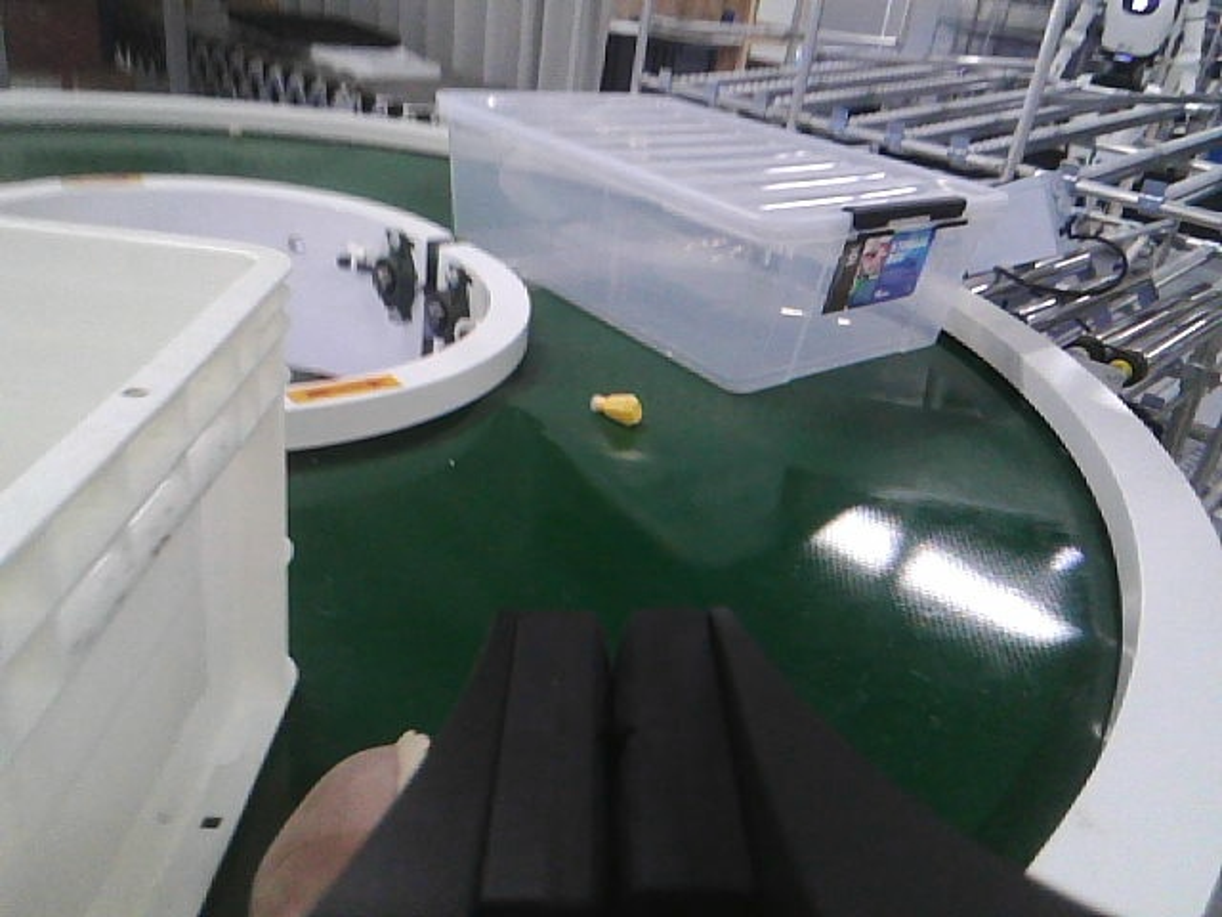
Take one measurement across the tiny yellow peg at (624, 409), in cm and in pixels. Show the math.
Real size ≈ 4.3 cm
Edge pixels: (592, 409), (642, 409)
Size in the image = 642 - 592 = 50 px
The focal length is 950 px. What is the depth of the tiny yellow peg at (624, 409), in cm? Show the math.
Distance = focal length · real size / size in the image = 950 · 4.3 / 50 = 81.7 cm
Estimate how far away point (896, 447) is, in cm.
80.8
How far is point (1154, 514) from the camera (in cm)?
67.5
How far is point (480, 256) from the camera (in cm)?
104.9
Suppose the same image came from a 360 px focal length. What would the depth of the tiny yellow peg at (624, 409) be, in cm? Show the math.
Distance = focal length · real size / size in the image = 360 · 4.3 / 50 = 31.0 cm
